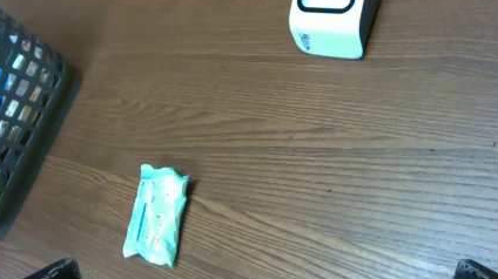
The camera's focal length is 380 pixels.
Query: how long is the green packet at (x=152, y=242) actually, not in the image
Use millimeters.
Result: 123 mm.
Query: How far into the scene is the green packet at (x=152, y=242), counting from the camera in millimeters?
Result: 489 mm.
